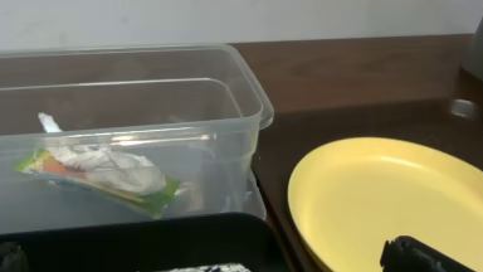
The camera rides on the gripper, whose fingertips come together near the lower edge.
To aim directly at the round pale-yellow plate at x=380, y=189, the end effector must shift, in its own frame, down.
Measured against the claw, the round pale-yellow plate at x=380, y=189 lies right.
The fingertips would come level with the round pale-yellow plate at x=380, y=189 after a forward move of 8.5 in.
